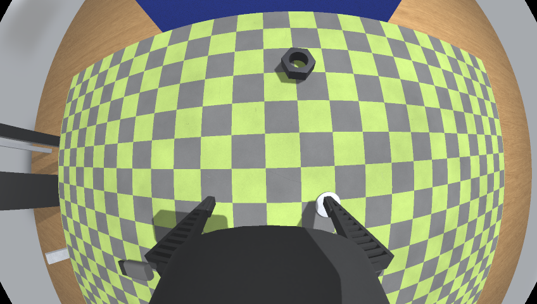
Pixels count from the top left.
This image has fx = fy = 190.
Q1. Looking at the image, is the nut situated on the gripper's left or right?
A1. right

Q2. I need to know which of the coin and the plug is closer to the gripper fingertips.
A2. the coin

Q3. Identify whether the end effector should move up or down in the wrist image to point at the nut.
A3. up

Q4. Operator question: how far should I jog the arm left/right and up/down to center on pixel (320, 73), in cm?
A4. right: 4.7 centimetres / up: 9.2 centimetres

